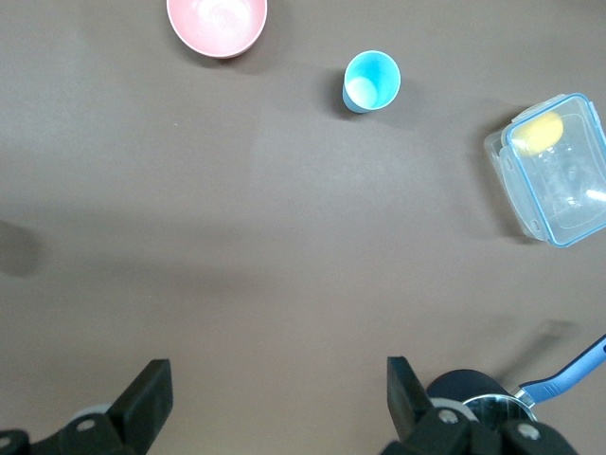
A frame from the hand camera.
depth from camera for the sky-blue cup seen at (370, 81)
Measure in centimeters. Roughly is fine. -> The sky-blue cup seen at (370, 81) sits about 54 cm away.
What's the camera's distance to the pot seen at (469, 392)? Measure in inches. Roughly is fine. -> Depth: 22 in.
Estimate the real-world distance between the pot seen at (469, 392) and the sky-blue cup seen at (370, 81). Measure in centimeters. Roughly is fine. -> Around 50 cm, point to point.
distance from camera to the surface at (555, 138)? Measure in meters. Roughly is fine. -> The depth is 0.51 m.
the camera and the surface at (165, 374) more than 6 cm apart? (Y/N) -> Y
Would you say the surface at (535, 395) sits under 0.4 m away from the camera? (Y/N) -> N
